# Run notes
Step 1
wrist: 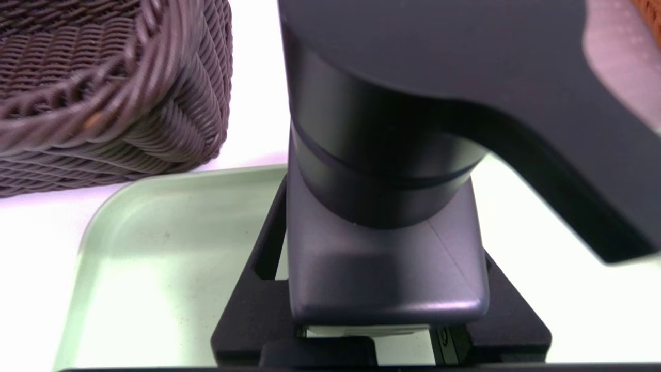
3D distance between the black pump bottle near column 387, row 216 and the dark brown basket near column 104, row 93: 0.086 m
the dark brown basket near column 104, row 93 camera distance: 0.093 m
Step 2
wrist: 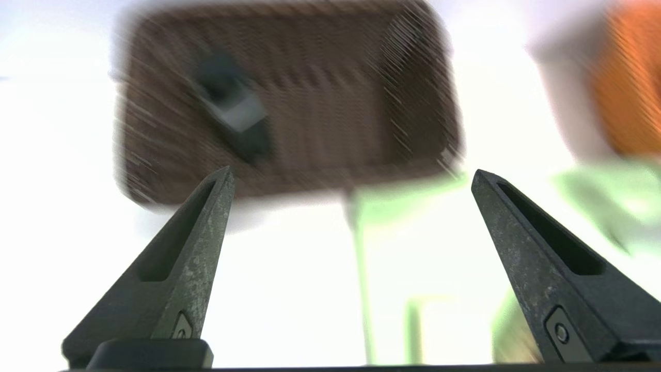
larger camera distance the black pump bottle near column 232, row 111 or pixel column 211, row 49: Pixel column 211, row 49
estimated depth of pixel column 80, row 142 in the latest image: 0.385 m
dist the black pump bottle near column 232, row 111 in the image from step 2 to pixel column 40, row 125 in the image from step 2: 0.284 m
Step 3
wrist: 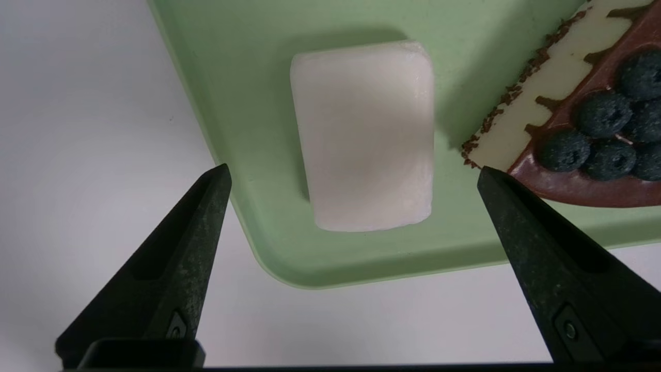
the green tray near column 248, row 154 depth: 0.179 m
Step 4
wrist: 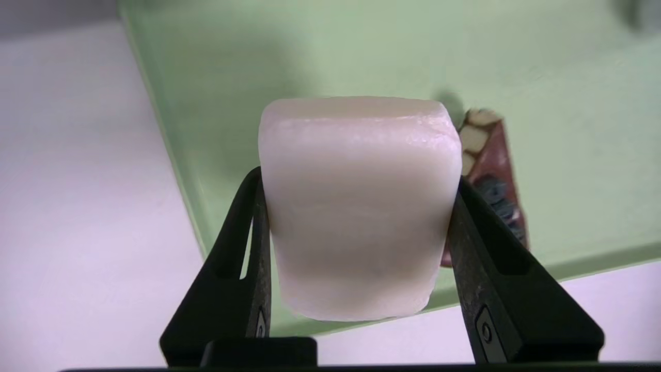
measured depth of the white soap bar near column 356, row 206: 0.111 m
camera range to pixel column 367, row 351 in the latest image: 0.266 m
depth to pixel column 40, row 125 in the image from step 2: 0.390 m
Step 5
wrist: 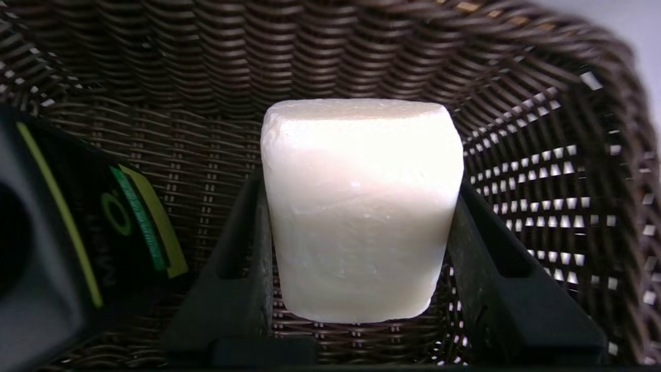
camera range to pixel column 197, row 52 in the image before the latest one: 0.192 m
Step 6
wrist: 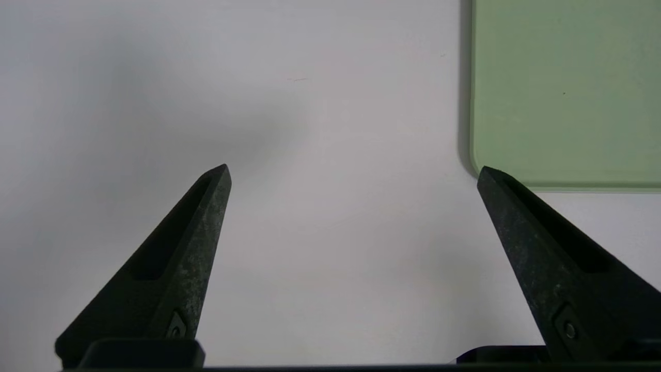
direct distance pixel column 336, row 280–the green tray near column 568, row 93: 0.265 m
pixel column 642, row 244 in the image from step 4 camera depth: 0.265 m
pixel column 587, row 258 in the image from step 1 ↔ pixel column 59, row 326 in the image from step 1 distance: 0.249 m
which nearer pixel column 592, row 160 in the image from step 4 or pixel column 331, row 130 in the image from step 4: Pixel column 331, row 130 in the image from step 4
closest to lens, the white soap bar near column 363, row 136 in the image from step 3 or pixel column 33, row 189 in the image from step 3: The white soap bar near column 363, row 136 in the image from step 3
